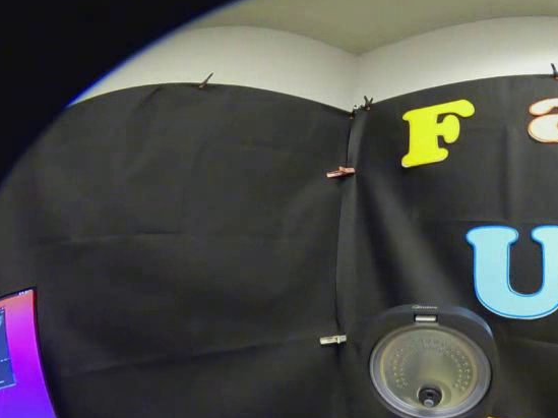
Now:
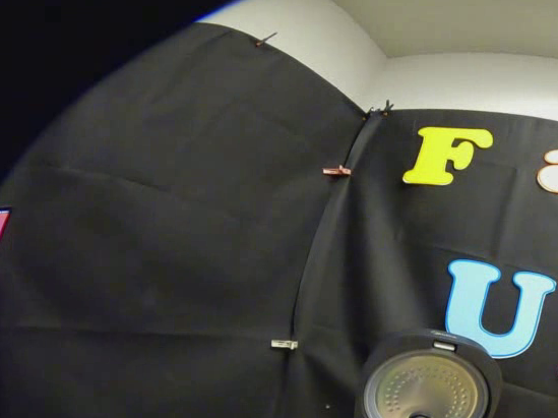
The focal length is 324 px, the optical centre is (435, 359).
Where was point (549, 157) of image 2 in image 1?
[534, 109]
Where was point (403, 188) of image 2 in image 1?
[405, 173]
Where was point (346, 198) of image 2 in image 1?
[357, 194]
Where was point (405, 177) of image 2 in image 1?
[403, 162]
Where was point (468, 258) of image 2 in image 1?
[483, 225]
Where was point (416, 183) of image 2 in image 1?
[415, 165]
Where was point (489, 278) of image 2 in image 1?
[508, 239]
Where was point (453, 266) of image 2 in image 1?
[471, 235]
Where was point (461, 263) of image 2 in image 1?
[478, 231]
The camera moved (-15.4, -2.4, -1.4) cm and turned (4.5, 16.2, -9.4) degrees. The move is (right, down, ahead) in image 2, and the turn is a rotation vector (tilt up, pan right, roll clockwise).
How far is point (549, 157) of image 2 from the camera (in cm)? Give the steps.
In image 1: (534, 109)
Lens distortion: too large to triangulate
Estimated depth ≈ 86.2 cm
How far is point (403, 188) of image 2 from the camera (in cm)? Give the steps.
In image 1: (405, 173)
Lens distortion: too large to triangulate
Estimated depth ≈ 102.4 cm
